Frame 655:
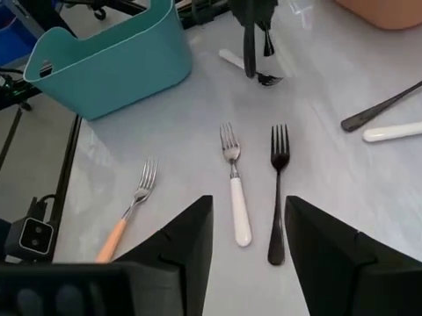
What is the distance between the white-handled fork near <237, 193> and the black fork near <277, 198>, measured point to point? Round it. 5 centimeters.
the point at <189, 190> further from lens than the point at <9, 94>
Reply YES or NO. NO.
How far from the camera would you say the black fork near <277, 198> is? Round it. 32 centimeters.
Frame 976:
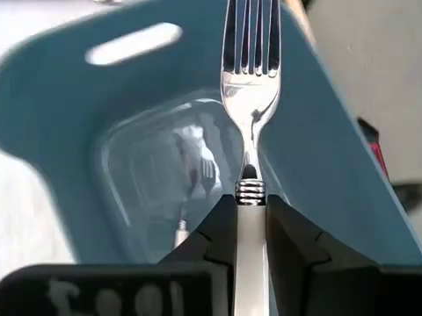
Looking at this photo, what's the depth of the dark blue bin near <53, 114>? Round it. 20 centimeters.
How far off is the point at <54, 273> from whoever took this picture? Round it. 4 centimeters.
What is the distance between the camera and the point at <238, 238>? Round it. 9 centimeters.
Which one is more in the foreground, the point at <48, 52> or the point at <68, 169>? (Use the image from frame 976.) The point at <48, 52>.
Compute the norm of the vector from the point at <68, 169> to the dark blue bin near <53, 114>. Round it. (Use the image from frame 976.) 4 centimeters.
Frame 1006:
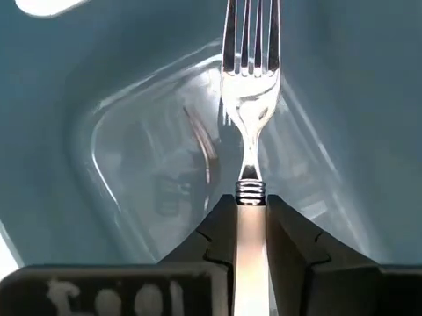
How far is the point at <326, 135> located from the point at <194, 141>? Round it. 9 centimeters.
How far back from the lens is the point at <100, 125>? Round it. 19 centimeters.
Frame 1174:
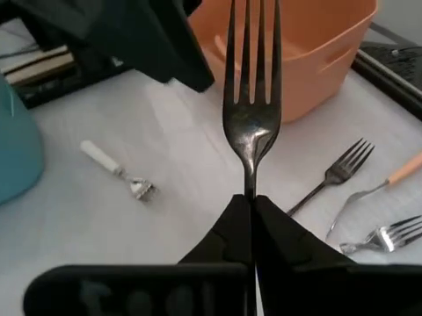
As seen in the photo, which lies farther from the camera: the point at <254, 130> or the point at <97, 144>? The point at <97, 144>.
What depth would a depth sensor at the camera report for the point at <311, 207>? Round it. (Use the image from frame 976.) 24 centimeters.
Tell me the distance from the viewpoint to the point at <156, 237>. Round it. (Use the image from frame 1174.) 32 centimeters.
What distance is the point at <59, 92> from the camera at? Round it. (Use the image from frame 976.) 19 centimeters.
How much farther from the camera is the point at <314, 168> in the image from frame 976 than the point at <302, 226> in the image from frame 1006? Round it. 14 centimeters.
